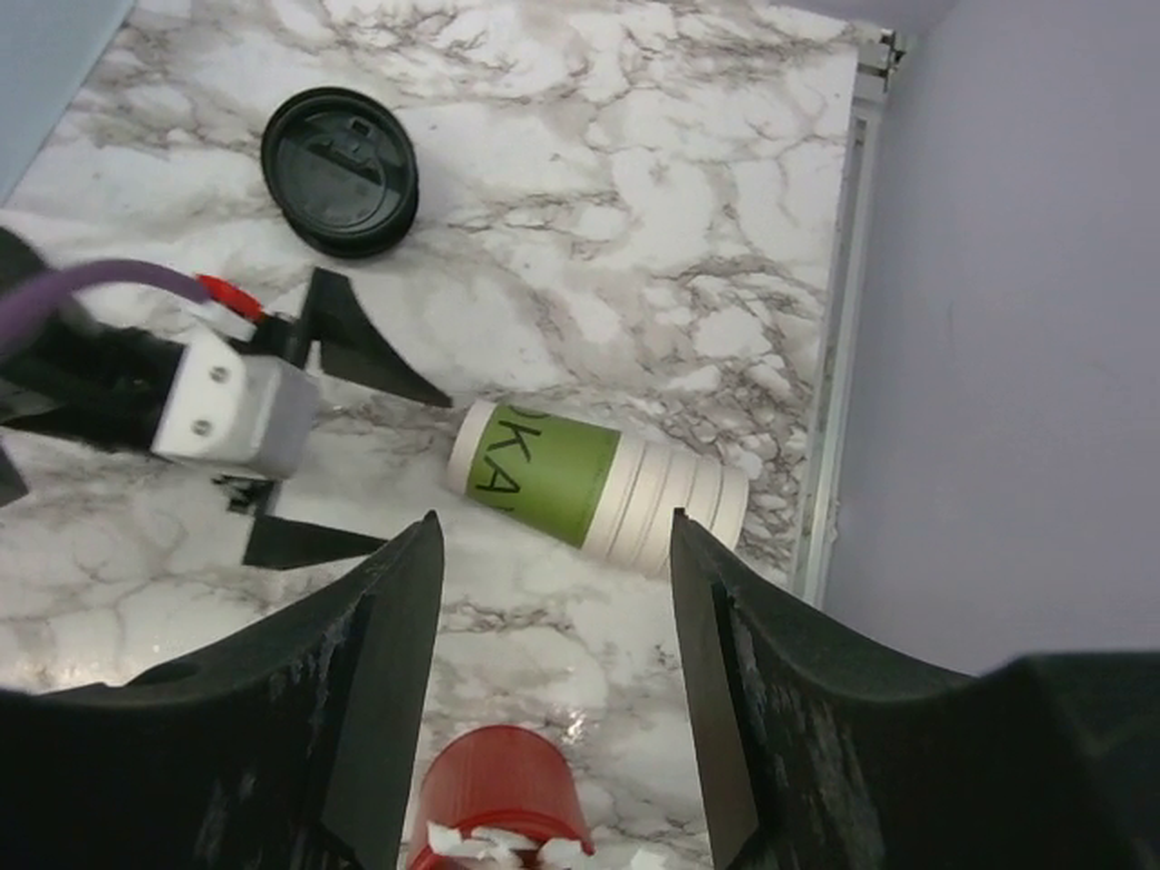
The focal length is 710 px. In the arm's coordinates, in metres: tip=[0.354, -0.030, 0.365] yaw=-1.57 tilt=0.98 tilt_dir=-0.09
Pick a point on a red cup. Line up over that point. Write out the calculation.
Red cup: at (501, 778)
Where the gripper would land: (508, 520)
Offset right in the picture ≈ -0.006 m
Offset up in the picture ≈ -0.144 m
Picture right, in the arm's axes = (cos(yaw), sin(yaw)) = (cos(-1.57), sin(-1.57)) = (0.001, -1.000)
Picture up, in the arm's axes = (-sin(yaw), cos(yaw)) = (1.000, 0.001)
Move = offset right × picture right + offset up × picture up = -0.006 × (0.001, -1.000) + (-0.144) × (1.000, 0.001) = (-0.144, 0.006) m
Goal = tip + move = (0.354, -0.030) + (-0.144, 0.006) = (0.210, -0.024) m
Distance to move = √((-0.144)² + 0.006²) = 0.144 m
Lined up to begin with (within 0.02 m)? 0.144 ≥ 0.02, so no
